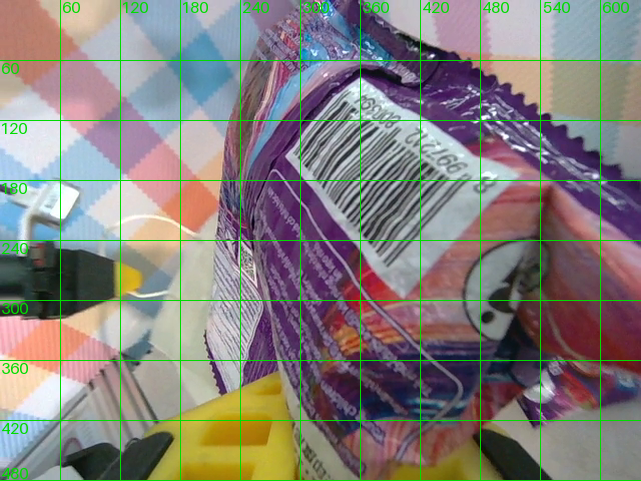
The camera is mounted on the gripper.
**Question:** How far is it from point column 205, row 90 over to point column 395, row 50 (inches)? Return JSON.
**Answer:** {"estimate_in": 27.1}

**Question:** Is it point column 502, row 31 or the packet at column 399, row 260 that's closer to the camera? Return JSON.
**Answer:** {"estimate": "packet at column 399, row 260"}

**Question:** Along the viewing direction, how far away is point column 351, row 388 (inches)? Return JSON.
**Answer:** {"estimate_in": 2.0}

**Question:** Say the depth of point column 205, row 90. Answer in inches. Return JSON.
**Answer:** {"estimate_in": 27.1}

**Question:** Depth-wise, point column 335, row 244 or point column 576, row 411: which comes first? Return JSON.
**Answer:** {"estimate": "point column 335, row 244"}

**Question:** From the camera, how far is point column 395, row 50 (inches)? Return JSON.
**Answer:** {"estimate_in": 2.9}

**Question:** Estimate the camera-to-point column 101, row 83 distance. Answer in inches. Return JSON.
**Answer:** {"estimate_in": 23.0}

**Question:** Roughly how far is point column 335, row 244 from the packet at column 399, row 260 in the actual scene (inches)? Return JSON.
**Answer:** {"estimate_in": 0.4}

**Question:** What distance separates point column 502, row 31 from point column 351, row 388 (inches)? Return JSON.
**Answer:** {"estimate_in": 24.5}

